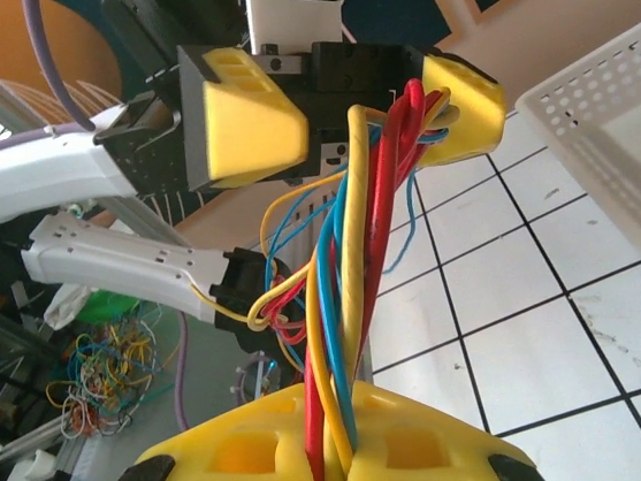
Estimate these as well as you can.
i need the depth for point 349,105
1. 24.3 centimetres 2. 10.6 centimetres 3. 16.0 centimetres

1.

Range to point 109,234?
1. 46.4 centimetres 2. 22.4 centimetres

1.

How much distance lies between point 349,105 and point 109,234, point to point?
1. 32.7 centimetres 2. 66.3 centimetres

1.

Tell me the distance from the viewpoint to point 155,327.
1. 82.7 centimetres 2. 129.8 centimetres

1.

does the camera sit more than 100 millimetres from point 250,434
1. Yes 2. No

2.

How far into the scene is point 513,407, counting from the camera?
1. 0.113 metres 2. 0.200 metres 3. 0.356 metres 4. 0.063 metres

3.

